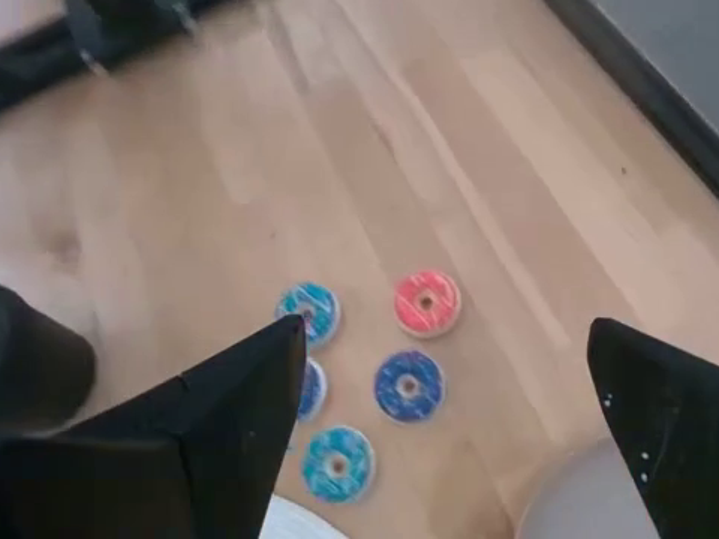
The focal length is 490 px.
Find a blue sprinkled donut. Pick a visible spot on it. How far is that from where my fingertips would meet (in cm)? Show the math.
Where the fingertips would meet: pixel (450, 351), depth ≈ 10.9 cm
Blue sprinkled donut: pixel (411, 382), depth ≈ 33.1 cm
Ahead = object depth - fingertip depth = 33.1 - 10.9 = 22.2 cm
Right of the fingertips ≈ -0.5 cm
Down from the fingertips ≈ 5.9 cm
Total distance = √(ahead² + right² + down²) = √(22.2² + (-0.5)² + 5.9²) = 23.0 cm
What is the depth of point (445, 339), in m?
0.349
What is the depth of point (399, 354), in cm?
34.0
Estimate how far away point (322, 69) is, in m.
0.463
